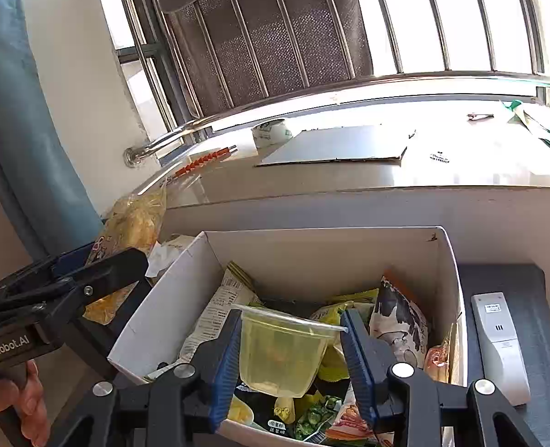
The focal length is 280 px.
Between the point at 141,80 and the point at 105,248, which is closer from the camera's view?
the point at 105,248

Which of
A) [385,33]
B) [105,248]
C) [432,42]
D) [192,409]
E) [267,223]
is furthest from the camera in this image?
[385,33]

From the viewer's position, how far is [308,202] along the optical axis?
0.376m

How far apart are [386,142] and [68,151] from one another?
0.734 meters

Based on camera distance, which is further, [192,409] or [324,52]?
[324,52]

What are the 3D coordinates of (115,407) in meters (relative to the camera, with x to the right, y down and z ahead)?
(-0.044, 0.048, 0.054)

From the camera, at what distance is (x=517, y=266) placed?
282 mm

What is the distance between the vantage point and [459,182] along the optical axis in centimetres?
28.6

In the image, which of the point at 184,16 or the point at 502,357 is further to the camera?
the point at 184,16

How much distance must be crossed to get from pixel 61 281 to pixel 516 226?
0.441m

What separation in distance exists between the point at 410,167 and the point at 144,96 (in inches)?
33.97

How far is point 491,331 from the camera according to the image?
21.2 centimetres

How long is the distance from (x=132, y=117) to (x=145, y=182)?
21.7 centimetres

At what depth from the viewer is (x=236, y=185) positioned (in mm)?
483

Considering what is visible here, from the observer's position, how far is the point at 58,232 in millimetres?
500

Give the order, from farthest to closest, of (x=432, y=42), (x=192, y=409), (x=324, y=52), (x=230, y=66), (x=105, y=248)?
(x=230, y=66) → (x=324, y=52) → (x=432, y=42) → (x=105, y=248) → (x=192, y=409)

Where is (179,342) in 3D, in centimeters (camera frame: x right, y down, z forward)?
(-11.6, 14.0, 30.5)

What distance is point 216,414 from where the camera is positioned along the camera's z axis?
6.3cm

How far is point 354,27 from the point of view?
1.882ft

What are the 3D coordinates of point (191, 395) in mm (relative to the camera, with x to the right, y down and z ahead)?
(-25, 48, 67)

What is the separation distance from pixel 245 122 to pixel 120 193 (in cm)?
50.3

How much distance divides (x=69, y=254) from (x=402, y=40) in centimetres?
75.9

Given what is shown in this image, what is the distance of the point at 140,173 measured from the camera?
79.6 cm
